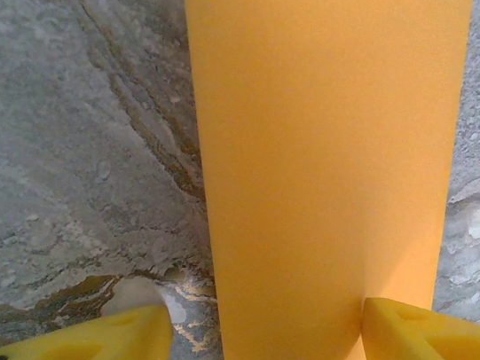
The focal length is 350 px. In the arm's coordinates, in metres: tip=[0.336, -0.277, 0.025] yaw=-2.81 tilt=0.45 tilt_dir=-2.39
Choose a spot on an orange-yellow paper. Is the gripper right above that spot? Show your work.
Orange-yellow paper: at (328, 74)
Spot straight below the gripper: (262, 318)
Error right in the picture ≈ 0.014 m
Error up in the picture ≈ 0.063 m
Picture right, in the arm's axes = (cos(yaw), sin(yaw)) = (cos(-2.81), sin(-2.81)) = (-0.946, -0.326)
Picture up, in the arm's axes = (-sin(yaw), cos(yaw)) = (0.326, -0.946)
Move = error right × picture right + error up × picture up = 0.014 × (-0.946, -0.326) + 0.063 × (0.326, -0.946) = (0.007, -0.064) m
Goal = tip + move = (0.336, -0.277) + (0.007, -0.064) = (0.343, -0.341) m
Length of the move = √(0.007² + (-0.064)²) = 0.064 m
Lined up (within 0.02 m)? 0.064 ≥ 0.02, so no
